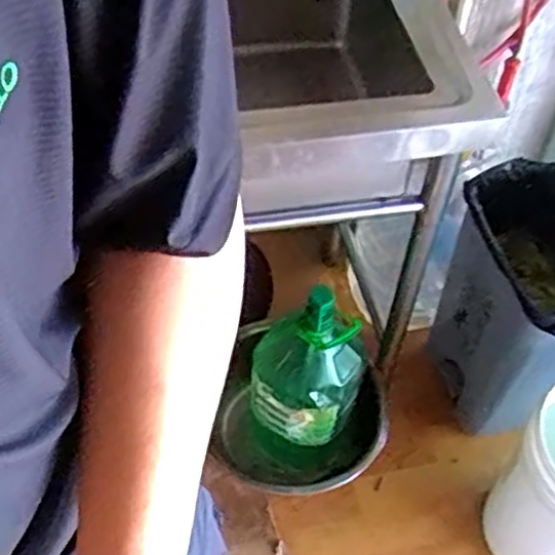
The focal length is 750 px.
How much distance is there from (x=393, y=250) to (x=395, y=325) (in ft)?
0.588

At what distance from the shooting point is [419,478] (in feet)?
5.172

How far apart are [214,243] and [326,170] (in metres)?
0.858

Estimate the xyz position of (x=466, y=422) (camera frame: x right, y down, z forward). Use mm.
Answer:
(438, 340, 1714)

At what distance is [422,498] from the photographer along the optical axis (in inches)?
60.85

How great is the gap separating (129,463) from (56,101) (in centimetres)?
17.2

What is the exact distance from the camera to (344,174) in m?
1.217

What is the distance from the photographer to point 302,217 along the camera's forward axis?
1.328 meters

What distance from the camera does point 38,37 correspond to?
0.243 meters

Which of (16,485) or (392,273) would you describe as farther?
(392,273)

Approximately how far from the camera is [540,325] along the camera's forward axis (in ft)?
4.200

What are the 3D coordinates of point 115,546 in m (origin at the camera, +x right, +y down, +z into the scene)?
(-0.080, 0.132, 0.347)

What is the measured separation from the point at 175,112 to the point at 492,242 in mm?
1217

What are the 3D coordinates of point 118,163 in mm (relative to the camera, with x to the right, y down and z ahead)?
(-66, -45, 319)

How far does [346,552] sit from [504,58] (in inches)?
43.49

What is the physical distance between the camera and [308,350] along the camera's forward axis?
1.344 m

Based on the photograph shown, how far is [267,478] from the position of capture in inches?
59.33

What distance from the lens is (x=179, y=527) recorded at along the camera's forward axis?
362 millimetres

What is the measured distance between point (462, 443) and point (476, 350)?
0.242m
